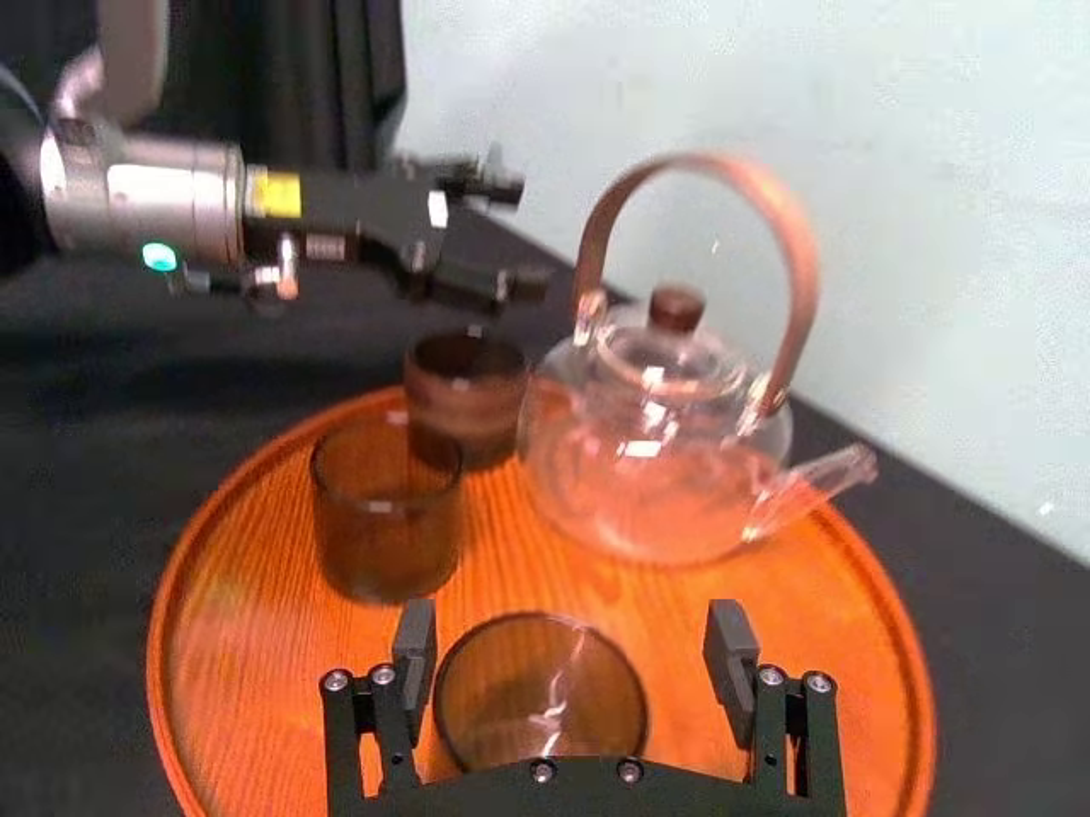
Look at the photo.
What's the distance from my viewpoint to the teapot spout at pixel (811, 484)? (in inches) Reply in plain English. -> The camera sees the teapot spout at pixel (811, 484) at a depth of 12.1 inches.
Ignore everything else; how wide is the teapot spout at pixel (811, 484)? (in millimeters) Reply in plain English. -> The teapot spout at pixel (811, 484) is approximately 19 millimeters in width.
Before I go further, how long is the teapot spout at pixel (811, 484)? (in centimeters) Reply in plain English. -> At full length, the teapot spout at pixel (811, 484) measures close to 6.3 centimeters.
